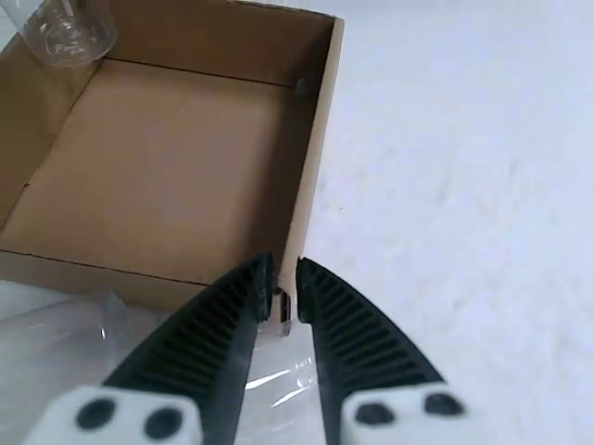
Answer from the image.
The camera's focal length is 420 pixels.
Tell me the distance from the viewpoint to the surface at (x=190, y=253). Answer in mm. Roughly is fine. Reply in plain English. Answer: The picture puts the surface at (x=190, y=253) at a depth of 207 mm.
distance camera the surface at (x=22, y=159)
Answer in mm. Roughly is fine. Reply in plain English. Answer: The surface at (x=22, y=159) appears at a camera distance of 215 mm.
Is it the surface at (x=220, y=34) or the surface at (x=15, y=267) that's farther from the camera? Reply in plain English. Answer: Ranking the surface at (x=220, y=34) and the surface at (x=15, y=267) by depth, the farther comes out as the surface at (x=220, y=34).
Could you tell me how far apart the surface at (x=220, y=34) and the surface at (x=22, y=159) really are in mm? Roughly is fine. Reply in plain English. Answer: The real-world distance between the surface at (x=220, y=34) and the surface at (x=22, y=159) is approximately 129 mm.
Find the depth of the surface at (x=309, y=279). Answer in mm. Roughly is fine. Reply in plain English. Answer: The distance from the camera to the surface at (x=309, y=279) is 125 mm.
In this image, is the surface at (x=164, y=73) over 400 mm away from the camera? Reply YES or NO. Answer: NO
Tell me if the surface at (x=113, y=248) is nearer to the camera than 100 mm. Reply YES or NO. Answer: NO
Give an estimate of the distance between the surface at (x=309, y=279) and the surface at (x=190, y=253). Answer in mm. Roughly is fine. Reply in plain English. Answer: The distance separating the surface at (x=309, y=279) and the surface at (x=190, y=253) is roughly 100 mm.
